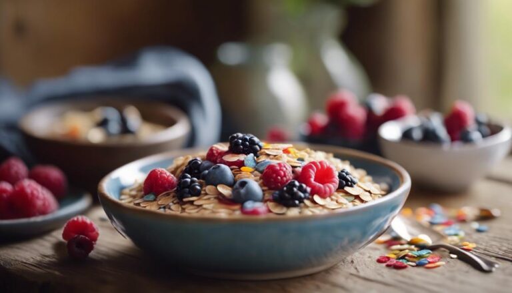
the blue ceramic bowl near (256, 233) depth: 55.6 cm
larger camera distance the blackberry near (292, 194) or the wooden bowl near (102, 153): the wooden bowl
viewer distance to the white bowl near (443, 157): 73.8 cm
